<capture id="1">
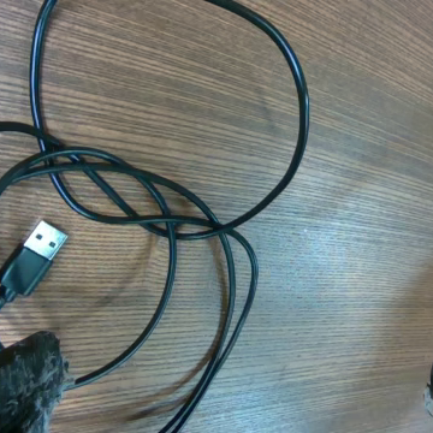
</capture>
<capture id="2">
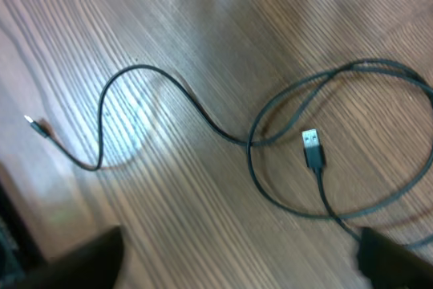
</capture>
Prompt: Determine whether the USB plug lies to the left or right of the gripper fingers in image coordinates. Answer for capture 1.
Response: Left

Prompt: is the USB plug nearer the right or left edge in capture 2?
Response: Right

